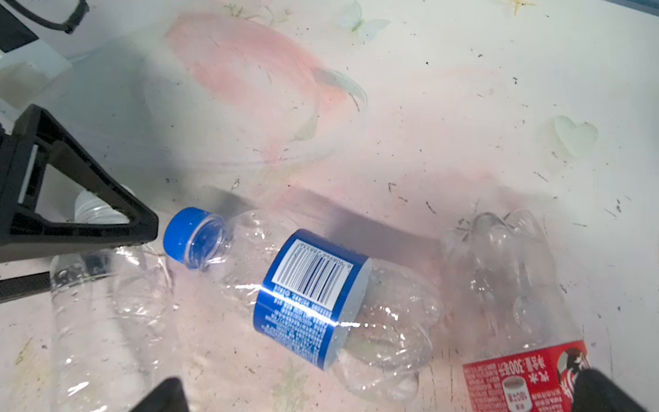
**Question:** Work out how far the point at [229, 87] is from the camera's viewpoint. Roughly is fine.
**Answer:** 12 in

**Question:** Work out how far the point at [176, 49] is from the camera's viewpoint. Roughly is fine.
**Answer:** 13 in

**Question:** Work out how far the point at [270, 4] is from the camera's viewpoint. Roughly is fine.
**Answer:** 14 in

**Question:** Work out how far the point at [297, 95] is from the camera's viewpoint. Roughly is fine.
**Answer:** 12 in

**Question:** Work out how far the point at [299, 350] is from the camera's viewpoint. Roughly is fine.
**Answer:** 8 in

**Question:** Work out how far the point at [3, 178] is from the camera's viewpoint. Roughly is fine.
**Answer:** 7 in

